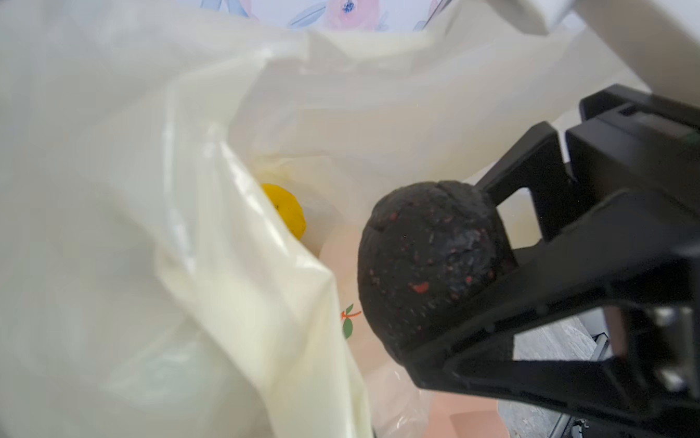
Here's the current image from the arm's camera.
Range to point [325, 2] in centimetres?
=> 66.8cm
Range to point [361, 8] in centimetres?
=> 72.2cm
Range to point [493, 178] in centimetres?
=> 12.8cm
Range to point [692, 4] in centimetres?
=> 6.4cm
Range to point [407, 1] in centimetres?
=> 77.4cm
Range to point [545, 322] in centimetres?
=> 8.7cm
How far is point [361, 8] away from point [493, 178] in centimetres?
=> 70.9cm
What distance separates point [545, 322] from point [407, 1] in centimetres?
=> 83.4cm
